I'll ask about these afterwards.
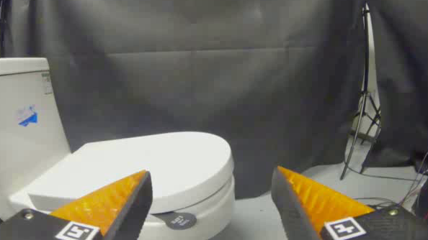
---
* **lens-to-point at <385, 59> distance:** 88.4 cm
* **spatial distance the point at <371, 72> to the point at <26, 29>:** 161.8 cm
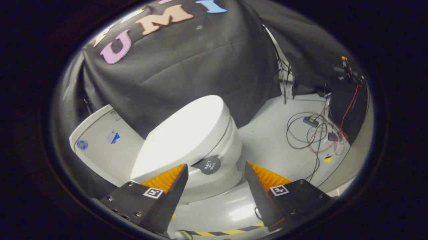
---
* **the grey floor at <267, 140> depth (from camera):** 72.4 cm
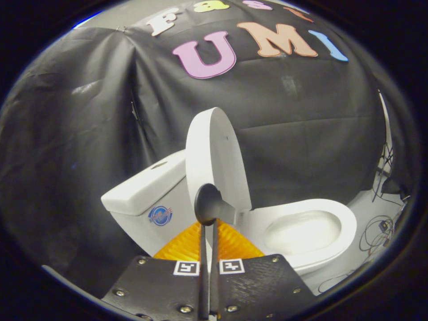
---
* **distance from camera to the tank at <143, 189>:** 20.6 cm
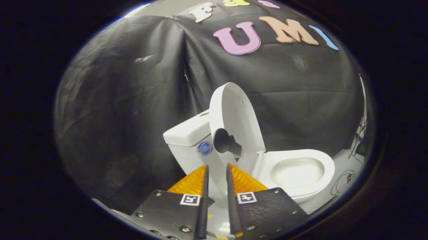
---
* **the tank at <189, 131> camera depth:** 24.7 cm
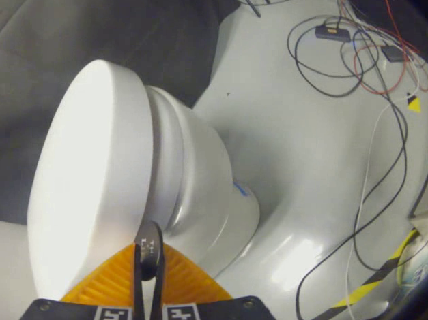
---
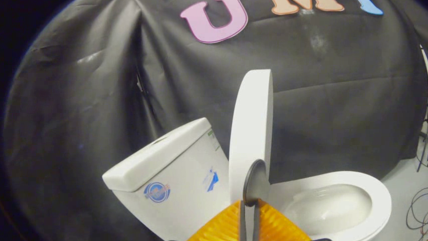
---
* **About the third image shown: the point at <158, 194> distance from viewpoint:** 23.1 cm
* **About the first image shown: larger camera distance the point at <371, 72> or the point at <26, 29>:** the point at <371, 72>
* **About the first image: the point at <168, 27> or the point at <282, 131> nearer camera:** the point at <168, 27>
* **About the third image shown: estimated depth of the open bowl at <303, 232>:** 37.4 cm
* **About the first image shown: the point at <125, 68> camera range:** 82.4 cm
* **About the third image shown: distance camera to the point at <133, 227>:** 20.7 cm
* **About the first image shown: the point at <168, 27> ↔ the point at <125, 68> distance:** 24.0 cm
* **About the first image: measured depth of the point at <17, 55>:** 64.2 cm
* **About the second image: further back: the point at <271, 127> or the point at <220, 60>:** the point at <271, 127>
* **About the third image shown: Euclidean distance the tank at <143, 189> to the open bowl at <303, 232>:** 50.9 cm
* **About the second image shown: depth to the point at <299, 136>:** 59.9 cm
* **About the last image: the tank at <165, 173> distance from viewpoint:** 28.7 cm
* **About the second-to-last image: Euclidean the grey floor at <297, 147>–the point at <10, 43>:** 86.3 cm
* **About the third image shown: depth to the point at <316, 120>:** 57.9 cm
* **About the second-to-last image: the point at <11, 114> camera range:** 43.5 cm
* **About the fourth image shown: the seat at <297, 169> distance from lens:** 37.5 cm
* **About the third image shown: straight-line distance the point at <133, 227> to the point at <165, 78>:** 83.7 cm
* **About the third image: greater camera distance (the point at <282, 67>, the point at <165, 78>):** the point at <165, 78>
